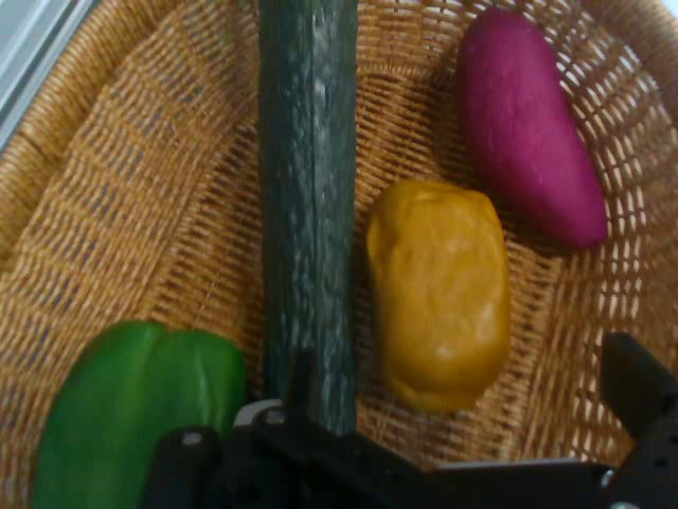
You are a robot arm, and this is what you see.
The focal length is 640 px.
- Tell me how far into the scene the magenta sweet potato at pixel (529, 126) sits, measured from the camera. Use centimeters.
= 26.4
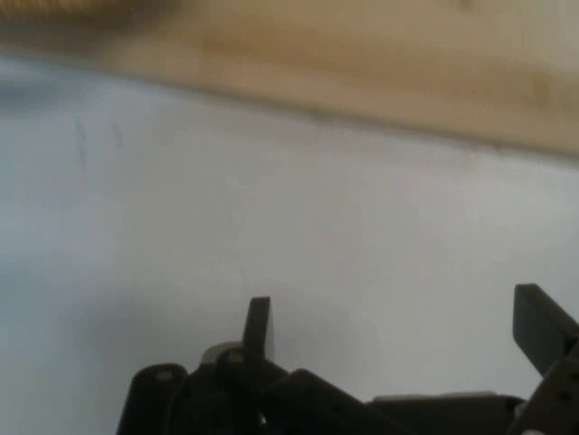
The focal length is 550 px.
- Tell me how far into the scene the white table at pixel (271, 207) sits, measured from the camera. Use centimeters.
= 32.8
